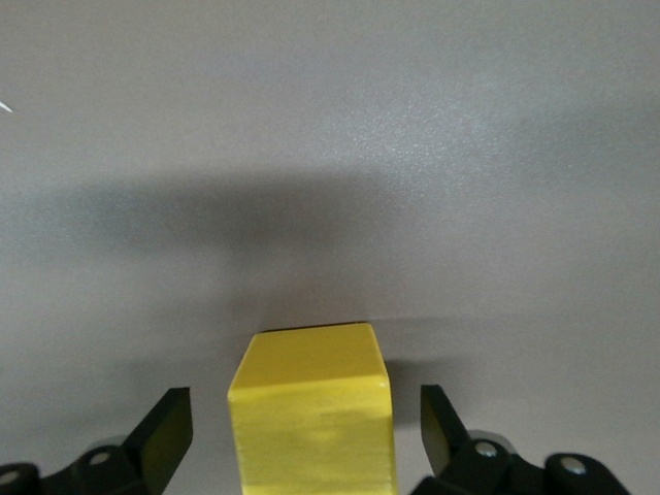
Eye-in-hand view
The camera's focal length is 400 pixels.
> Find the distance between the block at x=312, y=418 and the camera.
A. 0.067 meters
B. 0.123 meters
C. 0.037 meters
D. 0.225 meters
B
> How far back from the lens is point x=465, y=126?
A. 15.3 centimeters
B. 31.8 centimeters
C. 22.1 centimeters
A
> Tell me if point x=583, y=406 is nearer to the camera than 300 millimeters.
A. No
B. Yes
B
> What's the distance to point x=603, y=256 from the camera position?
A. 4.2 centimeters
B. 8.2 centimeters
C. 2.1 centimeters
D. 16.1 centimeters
D
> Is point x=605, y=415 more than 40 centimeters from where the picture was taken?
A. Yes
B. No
B
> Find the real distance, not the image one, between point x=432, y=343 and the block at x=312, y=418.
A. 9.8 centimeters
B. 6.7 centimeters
B
